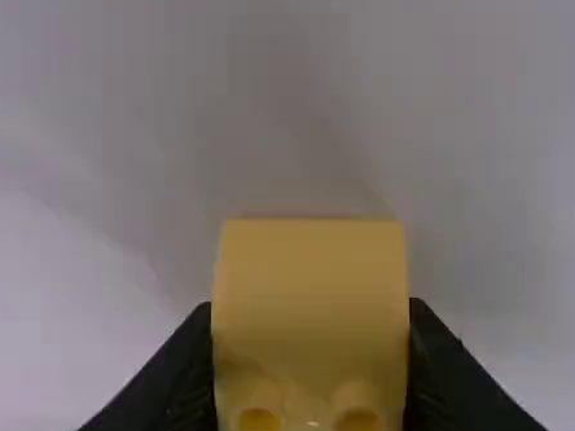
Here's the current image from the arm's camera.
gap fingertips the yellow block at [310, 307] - 1.8cm
